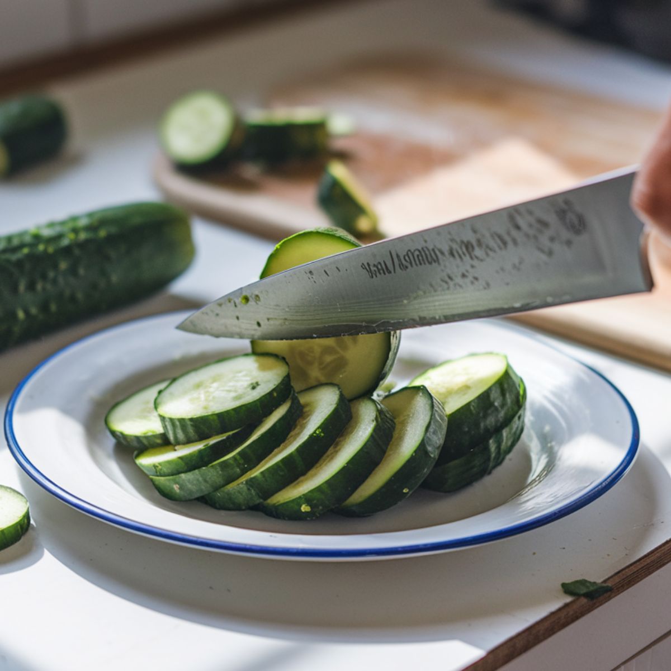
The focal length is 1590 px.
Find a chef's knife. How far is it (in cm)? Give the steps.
Position in the image: (450, 269)
Opposite edges: (178, 326), (641, 229)
Span in the image = sqrt((641 - 178)^2 + (326 - 229)^2) = 473 px
Real span ≈ 17.7 cm
Distance = focal length * real span / span in the image = 1590 * 17.7 / 473 = 59.5 cm
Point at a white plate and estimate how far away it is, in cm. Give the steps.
Position in the image: (419, 524)
Opposite edges: (5, 430), (634, 453)
Span in the image = sqrt((634 - 5)^2 + (453 - 430)^2) = 629 px
Real span ≈ 24.4 cm
Distance = focal length * real span / span in the image = 1590 * 24.4 / 629 = 61.7 cm
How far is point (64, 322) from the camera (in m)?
0.761
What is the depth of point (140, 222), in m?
0.787
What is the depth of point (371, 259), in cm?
60.3
